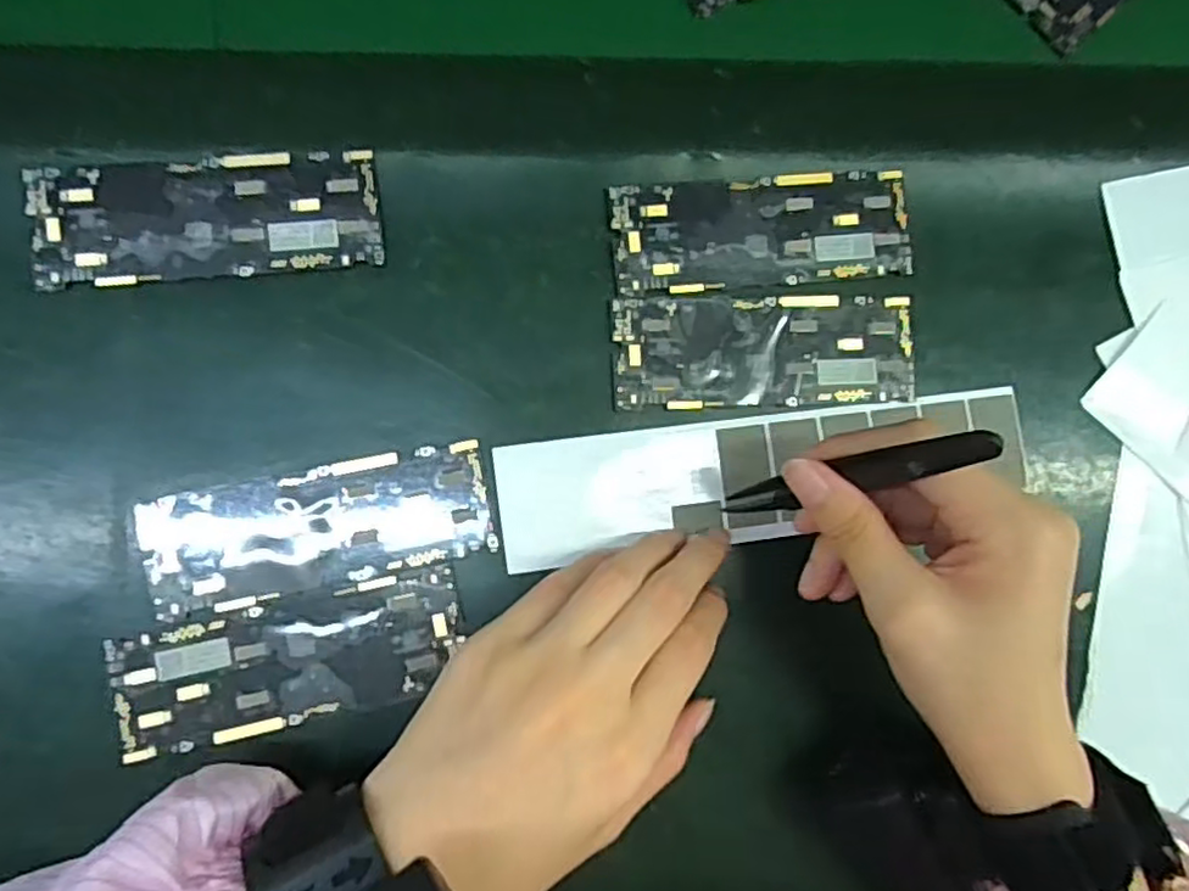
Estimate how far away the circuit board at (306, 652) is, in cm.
28.4
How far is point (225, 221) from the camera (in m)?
0.29
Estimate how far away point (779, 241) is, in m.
0.32
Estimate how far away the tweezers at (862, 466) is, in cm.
26.3
